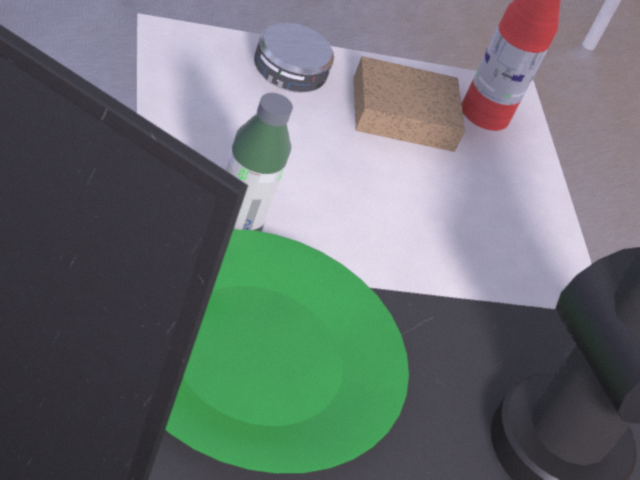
<question>Which sits in front relative to the camera, the box near [408, 104] or the bottle near [261, 158]?</question>
<answer>The bottle</answer>
<question>Using depth, how far is the can near [293, 57] from the bottle near [261, 158]?</question>
<answer>~27 cm</answer>
<question>Is the spot at [23, 336] further away from the camera than the spot at [373, 76]? Answer yes or no.</question>
<answer>No</answer>
